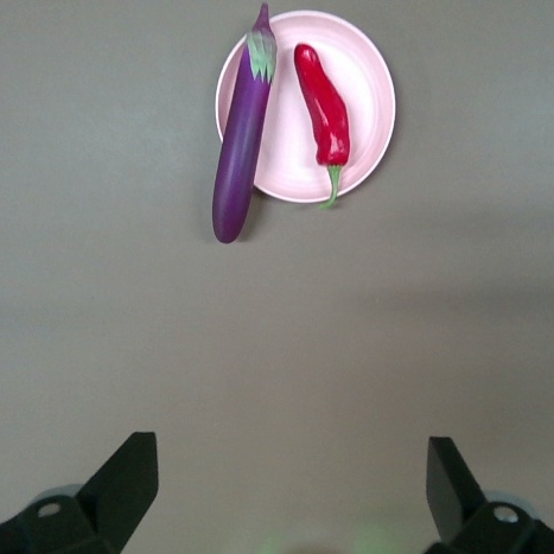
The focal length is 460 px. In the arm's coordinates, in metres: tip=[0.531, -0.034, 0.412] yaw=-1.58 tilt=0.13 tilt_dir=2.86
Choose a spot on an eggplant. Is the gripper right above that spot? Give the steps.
Eggplant: at (240, 142)
Where the gripper would land: (324, 268)
Gap right in the image ≈ -0.082 m
Gap up in the image ≈ 0.145 m
Image right, in the arm's axes = (cos(yaw), sin(yaw)) = (cos(-1.58), sin(-1.58)) = (-0.009, -1.000)
Image up, in the arm's axes = (-sin(yaw), cos(yaw)) = (1.000, -0.009)
Move = gap right * image right + gap up * image up = -0.082 * (-0.009, -1.000) + 0.145 * (1.000, -0.009) = (0.146, 0.081) m
New position = tip + move = (0.531, -0.034) + (0.146, 0.081) = (0.677, 0.047) m
Distance to move = sqrt(0.146^2 + 0.081^2) = 0.167 m
Lined up (within 0.02 m)? 0.167 >= 0.02, so no
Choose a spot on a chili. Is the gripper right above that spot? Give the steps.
Chili: at (323, 101)
Where the gripper would land: (324, 268)
Gap right in the image ≈ 0.003 m
Gap up in the image ≈ 0.188 m
Image right, in the arm's axes = (cos(yaw), sin(yaw)) = (cos(-1.58), sin(-1.58)) = (-0.009, -1.000)
Image up, in the arm's axes = (-sin(yaw), cos(yaw)) = (1.000, -0.009)
Move = gap right * image right + gap up * image up = 0.003 * (-0.009, -1.000) + 0.188 * (1.000, -0.009) = (0.188, -0.005) m
New position = tip + move = (0.531, -0.034) + (0.188, -0.005) = (0.719, -0.039) m
Distance to move = sqrt(0.188^2 + (-0.005)^2) = 0.188 m
Lined up (within 0.02 m)? 0.188 >= 0.02, so no
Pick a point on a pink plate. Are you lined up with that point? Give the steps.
Pink plate: at (367, 118)
Where the gripper would land: (324, 268)
Gap right in the image ≈ 0.052 m
Gap up in the image ≈ 0.175 m
Image right, in the arm's axes = (cos(yaw), sin(yaw)) = (cos(-1.58), sin(-1.58)) = (-0.009, -1.000)
Image up, in the arm's axes = (-sin(yaw), cos(yaw)) = (1.000, -0.009)
Move = gap right * image right + gap up * image up = 0.052 * (-0.009, -1.000) + 0.175 * (1.000, -0.009) = (0.175, -0.054) m
New position = tip + move = (0.531, -0.034) + (0.175, -0.054) = (0.706, -0.088) m
Distance to move = sqrt(0.175^2 + (-0.054)^2) = 0.183 m
Lined up (within 0.02 m)? 0.183 >= 0.02, so no
